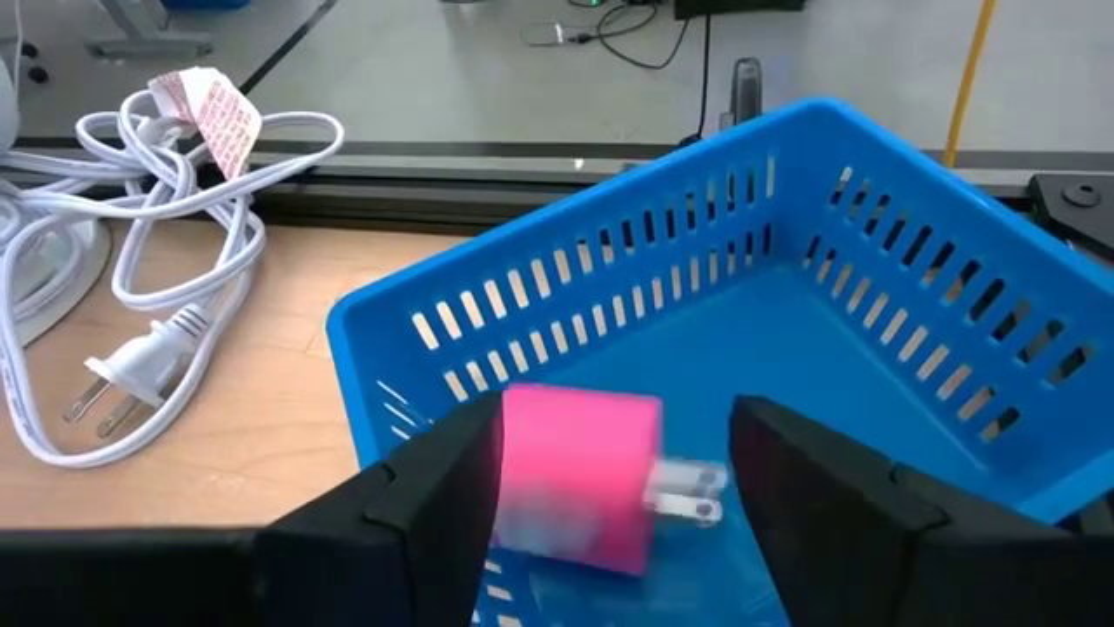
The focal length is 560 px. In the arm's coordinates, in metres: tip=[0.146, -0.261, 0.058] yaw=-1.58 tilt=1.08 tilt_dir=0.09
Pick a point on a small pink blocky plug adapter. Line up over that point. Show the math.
Small pink blocky plug adapter: pixel (580, 478)
Going straight down, the gripper lands at: (622, 453)
Gap right in the image ≈ -0.010 m
Gap up in the image ≈ -0.004 m
Image right, in the arm's axes = (cos(yaw), sin(yaw)) = (cos(-1.58), sin(-1.58)) = (-0.009, -1.000)
Image up, in the arm's axes = (-sin(yaw), cos(yaw)) = (1.000, -0.009)
Move = gap right · image right + gap up · image up = -0.010 · (-0.009, -1.000) + (-0.004) · (1.000, -0.009) = (-0.004, 0.010) m
Target = tip + move = (0.146, -0.261) + (-0.004, 0.010) = (0.142, -0.251) m
Distance to move = √((-0.004)² + 0.010²) = 0.011 m
Lined up before the move (within 0.02 m)? 0.011 < 0.02, so yes
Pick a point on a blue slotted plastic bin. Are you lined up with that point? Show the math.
Blue slotted plastic bin: pixel (905, 349)
Going straight down, the gripper lands at: (622, 453)
Gap right in the image ≈ 0.084 m
Gap up in the image ≈ 0.045 m
Image right, in the arm's axes = (cos(yaw), sin(yaw)) = (cos(-1.58), sin(-1.58)) = (-0.009, -1.000)
Image up, in the arm's axes = (-sin(yaw), cos(yaw)) = (1.000, -0.009)
Move = gap right · image right + gap up · image up = 0.084 · (-0.009, -1.000) + 0.045 · (1.000, -0.009) = (0.044, -0.084) m
Target = tip + move = (0.146, -0.261) + (0.044, -0.084) = (0.190, -0.345) m
Distance to move = √(0.044² + (-0.084)²) = 0.095 m
Lined up (within 0.02 m)? 0.095 ≥ 0.02, so no
